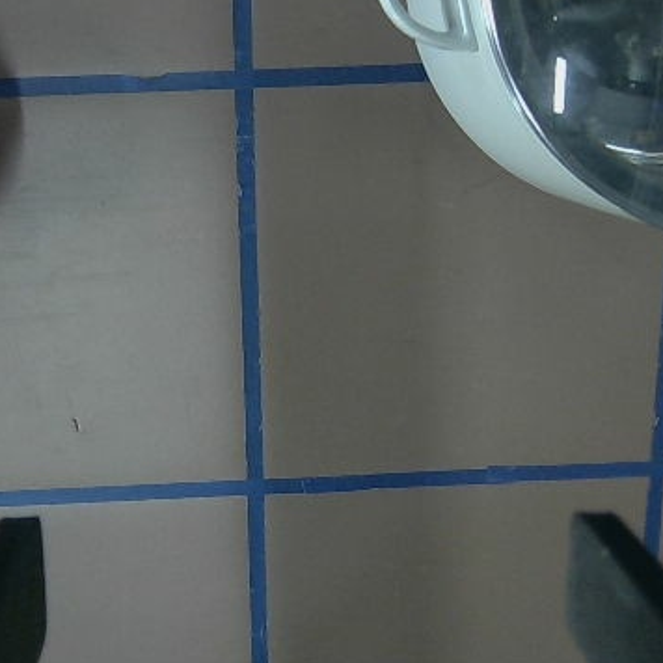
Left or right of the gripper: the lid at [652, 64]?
From what I can see, right.

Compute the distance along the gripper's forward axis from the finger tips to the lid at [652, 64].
0.266 m along the approach axis.

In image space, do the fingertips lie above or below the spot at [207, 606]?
The fingertips appear above the spot at [207, 606] in the camera image.

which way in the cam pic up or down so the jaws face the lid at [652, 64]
Go up to aim at the lid at [652, 64].

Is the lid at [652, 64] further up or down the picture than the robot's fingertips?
The lid at [652, 64] is further up in the picture.

